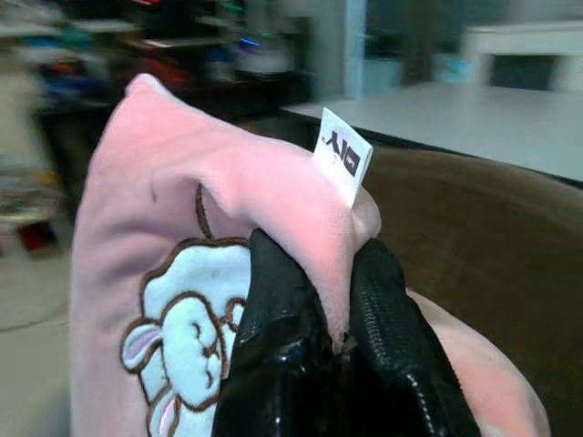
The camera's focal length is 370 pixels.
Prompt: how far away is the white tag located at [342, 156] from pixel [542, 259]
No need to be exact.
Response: I get 448 millimeters.

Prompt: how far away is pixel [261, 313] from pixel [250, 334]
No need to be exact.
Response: I get 4 millimeters.

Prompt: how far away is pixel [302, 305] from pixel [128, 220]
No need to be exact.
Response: I get 98 millimeters.

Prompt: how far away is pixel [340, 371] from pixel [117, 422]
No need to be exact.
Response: I get 123 millimeters.

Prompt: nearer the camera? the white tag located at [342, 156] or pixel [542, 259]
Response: The white tag located at [342, 156], it seems.

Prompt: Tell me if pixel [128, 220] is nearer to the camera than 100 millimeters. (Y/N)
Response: N

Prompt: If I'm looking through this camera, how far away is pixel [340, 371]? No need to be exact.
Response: It's roughly 62 millimeters from the lens.

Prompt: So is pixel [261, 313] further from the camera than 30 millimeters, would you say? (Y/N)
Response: Y

